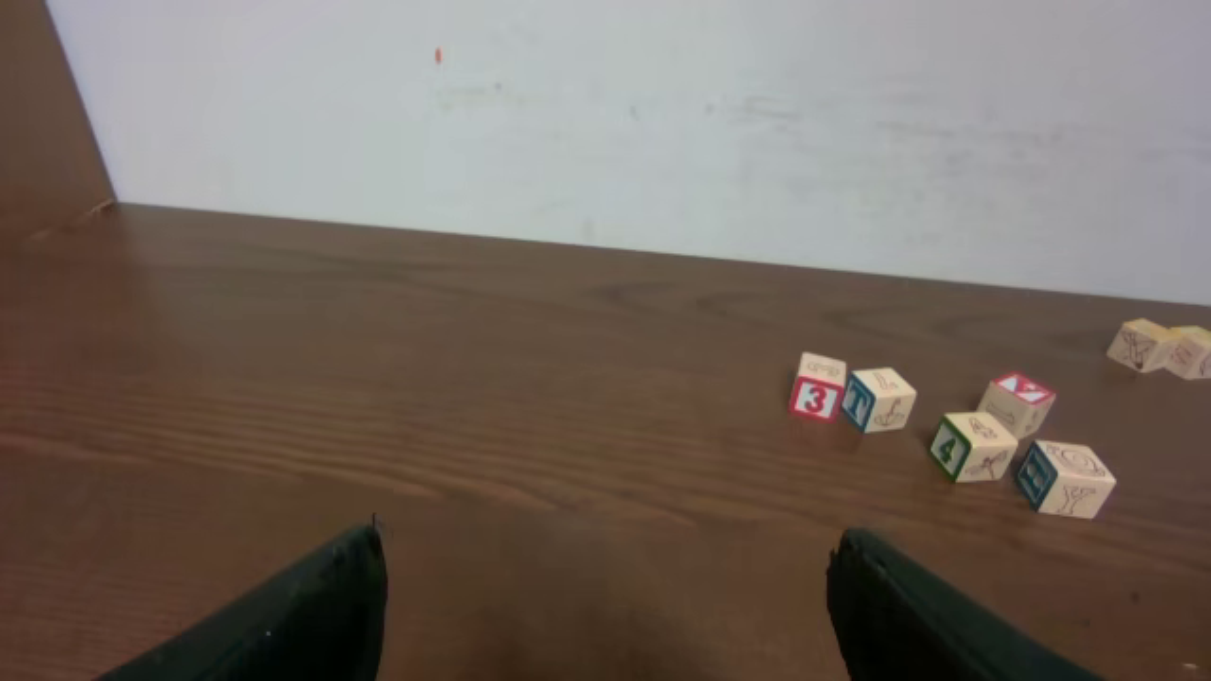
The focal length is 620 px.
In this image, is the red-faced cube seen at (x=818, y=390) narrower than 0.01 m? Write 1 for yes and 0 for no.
0
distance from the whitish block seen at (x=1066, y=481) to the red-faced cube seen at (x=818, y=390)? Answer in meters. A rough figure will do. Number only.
0.14
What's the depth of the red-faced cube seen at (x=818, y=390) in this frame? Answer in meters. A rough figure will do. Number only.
0.39
